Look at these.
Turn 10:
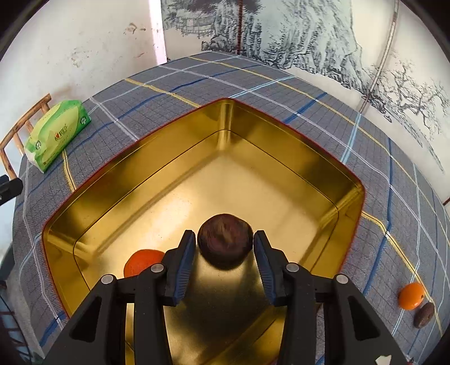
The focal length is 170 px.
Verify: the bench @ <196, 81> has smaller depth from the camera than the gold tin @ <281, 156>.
No

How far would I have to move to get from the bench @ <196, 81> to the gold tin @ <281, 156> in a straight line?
I'd say 10.2 in.

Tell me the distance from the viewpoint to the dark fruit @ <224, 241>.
4.2 in or so.

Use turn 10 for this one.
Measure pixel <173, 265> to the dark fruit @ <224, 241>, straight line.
Close to 1.5 in.

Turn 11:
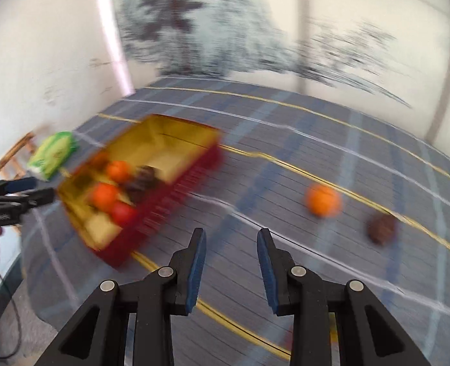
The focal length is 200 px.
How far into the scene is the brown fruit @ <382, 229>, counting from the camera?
Estimated at 6.8 in.

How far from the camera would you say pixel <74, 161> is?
Estimated at 14.6 in.

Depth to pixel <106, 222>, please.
Its depth is about 9.6 in.

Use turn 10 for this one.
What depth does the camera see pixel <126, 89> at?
It's 11.8 in away.

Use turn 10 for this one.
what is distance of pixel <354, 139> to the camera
Pixel <354, 139> sits about 9.2 in away.

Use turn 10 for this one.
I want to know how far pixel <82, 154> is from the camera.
Its depth is about 7.4 in.

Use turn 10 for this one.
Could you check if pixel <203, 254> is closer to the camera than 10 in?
Yes

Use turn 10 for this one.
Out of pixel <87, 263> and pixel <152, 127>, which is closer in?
Pixel <87, 263>.

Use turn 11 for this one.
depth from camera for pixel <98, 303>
Pixel <98, 303> sits about 2.1 in away.

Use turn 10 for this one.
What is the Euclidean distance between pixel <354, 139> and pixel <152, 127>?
13.1 in

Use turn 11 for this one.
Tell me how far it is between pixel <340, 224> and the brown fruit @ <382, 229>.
Around 2.2 in, point to point.

